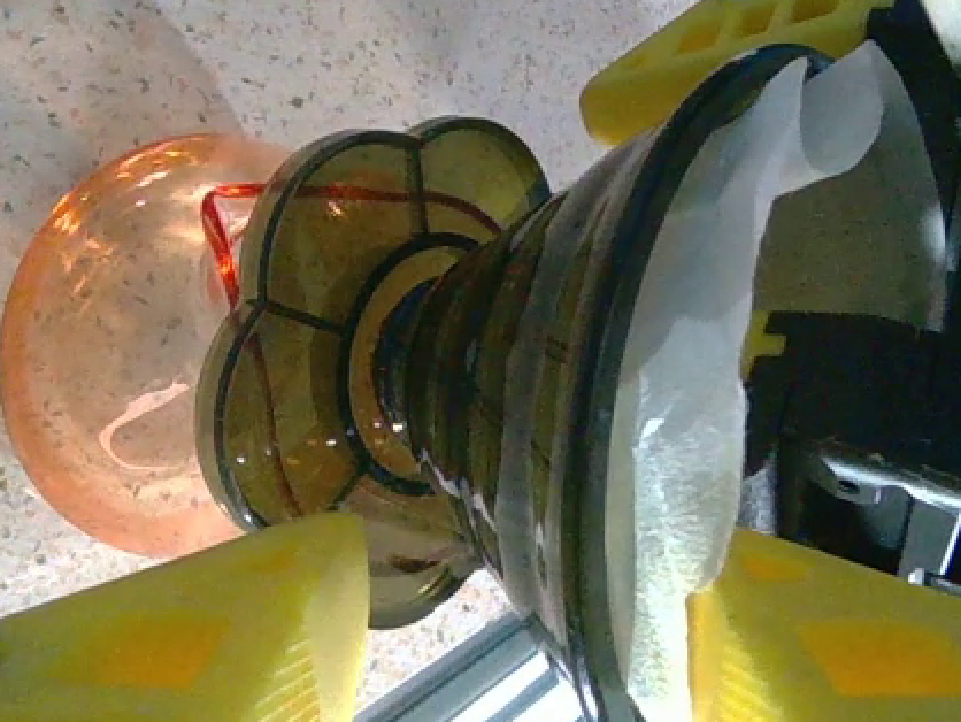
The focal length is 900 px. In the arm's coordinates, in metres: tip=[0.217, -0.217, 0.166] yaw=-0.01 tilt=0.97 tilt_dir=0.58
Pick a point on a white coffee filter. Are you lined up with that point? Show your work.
White coffee filter: at (709, 373)
Where the gripper would land, going straight down: (186, 463)
Gap right in the image ≈ 0.005 m
Gap up in the image ≈ 0.021 m
Image right, in the arm's axes = (cos(yaw), sin(yaw)) = (cos(-0.01), sin(-0.01)) = (1.000, -0.010)
Image up, in the arm's axes = (-sin(yaw), cos(yaw)) = (0.010, 1.000)
Move = gap right × image right + gap up × image up = 0.005 × (1.000, -0.010) + 0.021 × (0.010, 1.000) = (0.005, 0.021) m
Target = tip + move = (0.217, -0.217) + (0.005, 0.021) = (0.222, -0.196) m
Length of the move = √(0.005² + 0.021²) = 0.022 m
Lined up (within 0.02 m)? 0.022 ≥ 0.02, so no
